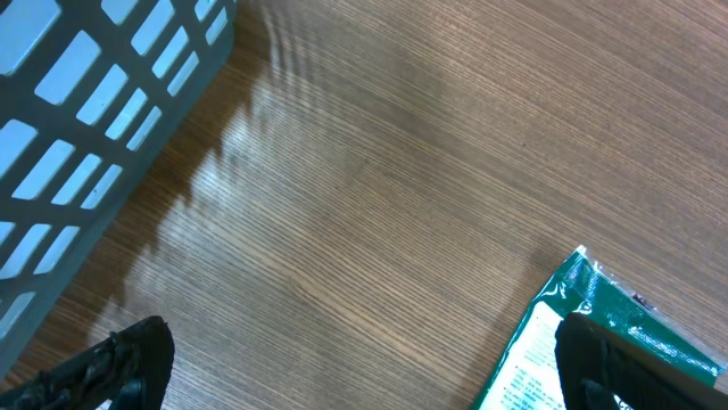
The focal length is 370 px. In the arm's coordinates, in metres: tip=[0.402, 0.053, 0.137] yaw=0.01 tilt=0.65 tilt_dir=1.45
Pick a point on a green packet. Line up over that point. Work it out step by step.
Green packet: at (582, 289)
Spot straight below the gripper: (340, 299)
Gap right in the picture ~ 0.164 m
Gap up in the picture ~ 0.007 m
Picture right, in the arm's axes = (cos(yaw), sin(yaw)) = (cos(0.01), sin(0.01)) = (1.000, 0.010)
Picture up, in the arm's axes = (-sin(yaw), cos(yaw)) = (-0.010, 1.000)
Move = gap right * picture right + gap up * picture up = 0.164 * (1.000, 0.010) + 0.007 * (-0.010, 1.000) = (0.164, 0.009) m
New position = tip + move = (0.402, 0.053) + (0.164, 0.009) = (0.566, 0.062) m
Distance to move = sqrt(0.164**2 + 0.009**2) = 0.164 m
Lined up already (within 0.02 m)? 0.164 >= 0.02, so no
